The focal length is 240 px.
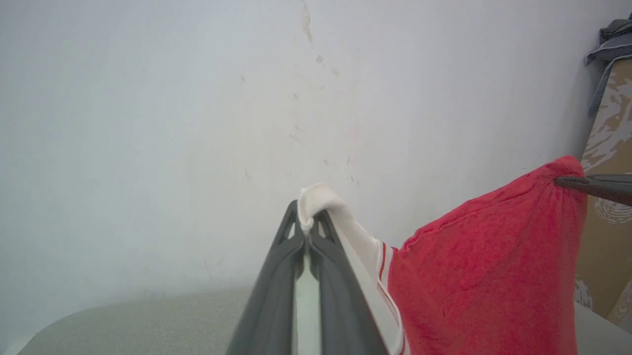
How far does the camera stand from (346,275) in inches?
2.73

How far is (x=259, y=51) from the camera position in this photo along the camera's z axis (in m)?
0.512

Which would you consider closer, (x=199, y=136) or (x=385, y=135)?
(x=199, y=136)

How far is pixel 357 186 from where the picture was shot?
0.675 m

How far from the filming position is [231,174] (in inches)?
22.77

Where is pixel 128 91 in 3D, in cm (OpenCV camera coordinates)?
(-38.1, -19.8, 47.4)

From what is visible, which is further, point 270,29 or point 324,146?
point 324,146

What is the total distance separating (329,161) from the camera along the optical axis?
631 mm

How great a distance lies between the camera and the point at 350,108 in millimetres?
603

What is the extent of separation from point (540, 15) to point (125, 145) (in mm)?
1147

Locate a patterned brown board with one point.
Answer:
(605, 162)

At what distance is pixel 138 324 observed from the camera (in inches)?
16.61

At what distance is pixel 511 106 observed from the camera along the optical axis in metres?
0.722

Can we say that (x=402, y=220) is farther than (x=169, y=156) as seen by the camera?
Yes

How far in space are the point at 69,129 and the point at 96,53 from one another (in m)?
0.164

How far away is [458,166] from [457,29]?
38.0 centimetres

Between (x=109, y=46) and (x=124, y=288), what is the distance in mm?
560

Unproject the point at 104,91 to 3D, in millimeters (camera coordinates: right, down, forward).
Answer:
(-422, -196, 463)
